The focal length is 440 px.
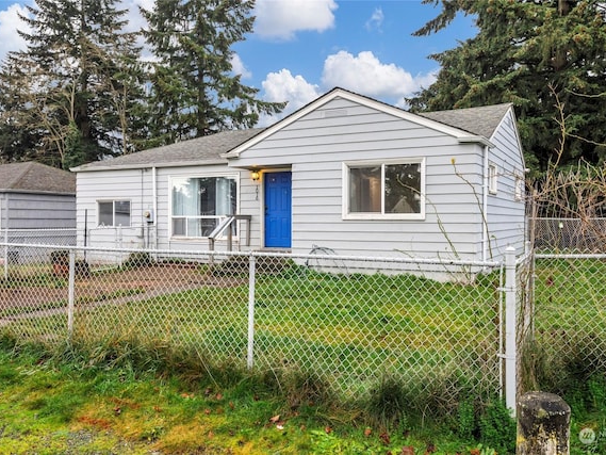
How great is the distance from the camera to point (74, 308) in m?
4.33

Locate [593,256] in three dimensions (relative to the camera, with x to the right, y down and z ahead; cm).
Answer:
(204, 20, 298)

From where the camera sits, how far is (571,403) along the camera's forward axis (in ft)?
9.85

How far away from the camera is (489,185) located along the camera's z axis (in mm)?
8945

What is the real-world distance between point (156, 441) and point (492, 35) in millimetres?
20633

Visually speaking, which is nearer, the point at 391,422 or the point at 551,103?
the point at 391,422

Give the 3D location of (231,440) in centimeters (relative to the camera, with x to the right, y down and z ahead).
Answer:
(-45, 135, 278)

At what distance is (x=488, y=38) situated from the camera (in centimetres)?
1868

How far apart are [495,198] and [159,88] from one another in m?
21.6

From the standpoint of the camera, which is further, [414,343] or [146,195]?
[146,195]

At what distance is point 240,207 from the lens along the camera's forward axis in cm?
1107

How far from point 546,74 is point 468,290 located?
18067 millimetres

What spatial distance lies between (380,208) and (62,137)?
25126 millimetres

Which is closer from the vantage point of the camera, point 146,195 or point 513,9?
point 146,195

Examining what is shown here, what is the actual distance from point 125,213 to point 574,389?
12.3 meters

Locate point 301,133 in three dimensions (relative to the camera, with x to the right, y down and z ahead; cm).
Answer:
(-2, -202, 940)

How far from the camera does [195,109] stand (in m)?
25.7

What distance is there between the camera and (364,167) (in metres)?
8.94

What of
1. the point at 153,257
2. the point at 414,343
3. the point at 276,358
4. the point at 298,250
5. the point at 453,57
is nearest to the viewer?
the point at 276,358

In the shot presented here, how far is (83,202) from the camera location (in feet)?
44.0

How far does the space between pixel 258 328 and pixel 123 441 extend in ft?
7.37

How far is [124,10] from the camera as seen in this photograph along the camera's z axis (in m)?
28.7

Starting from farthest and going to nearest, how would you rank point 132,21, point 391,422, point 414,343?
1. point 132,21
2. point 414,343
3. point 391,422
